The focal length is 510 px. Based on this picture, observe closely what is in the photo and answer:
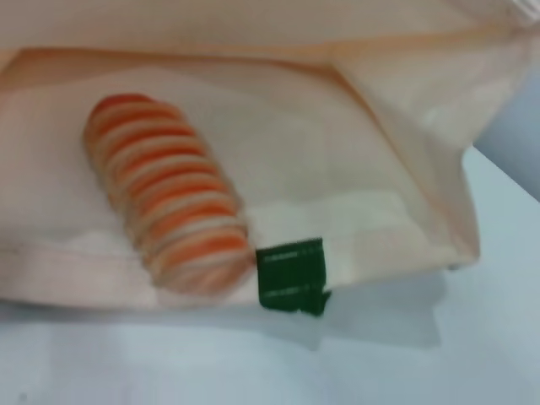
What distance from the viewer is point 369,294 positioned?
319mm

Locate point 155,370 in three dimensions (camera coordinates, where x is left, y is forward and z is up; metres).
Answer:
(0.063, 0.270, -0.088)

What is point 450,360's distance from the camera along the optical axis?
301mm

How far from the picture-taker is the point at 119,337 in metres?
0.277

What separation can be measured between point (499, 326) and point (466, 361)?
0.036 m

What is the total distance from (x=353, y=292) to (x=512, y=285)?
0.110m

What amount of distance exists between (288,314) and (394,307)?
0.221ft

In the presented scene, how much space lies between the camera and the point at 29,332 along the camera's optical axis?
27.1 centimetres

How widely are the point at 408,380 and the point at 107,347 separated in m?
0.166

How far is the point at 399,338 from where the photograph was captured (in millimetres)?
304

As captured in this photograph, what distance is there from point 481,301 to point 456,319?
2.4 cm

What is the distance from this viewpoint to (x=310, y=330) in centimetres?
29.8

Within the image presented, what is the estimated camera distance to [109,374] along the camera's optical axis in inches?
10.43

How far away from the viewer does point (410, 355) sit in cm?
29.8

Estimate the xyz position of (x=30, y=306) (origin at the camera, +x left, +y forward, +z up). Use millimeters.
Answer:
(133, 279, -56)

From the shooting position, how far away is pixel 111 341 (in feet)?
0.901

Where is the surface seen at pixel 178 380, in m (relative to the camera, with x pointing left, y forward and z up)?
(0.051, 0.269, -0.093)

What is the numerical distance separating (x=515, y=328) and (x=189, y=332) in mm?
200
